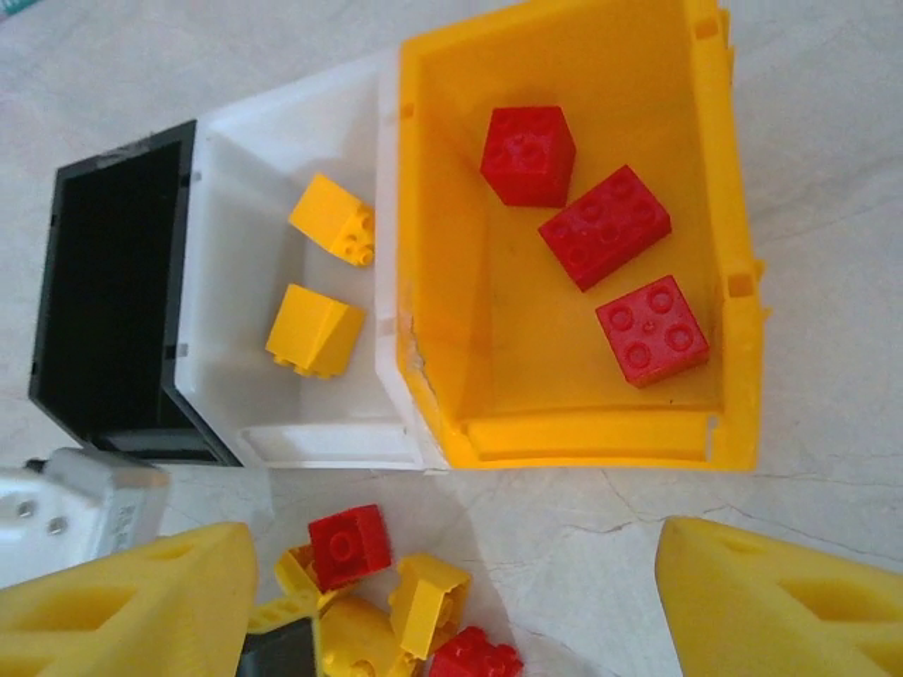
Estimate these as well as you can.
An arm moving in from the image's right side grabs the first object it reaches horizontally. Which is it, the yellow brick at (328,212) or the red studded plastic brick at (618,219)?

the red studded plastic brick

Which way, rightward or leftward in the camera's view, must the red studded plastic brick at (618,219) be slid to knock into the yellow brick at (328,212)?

leftward

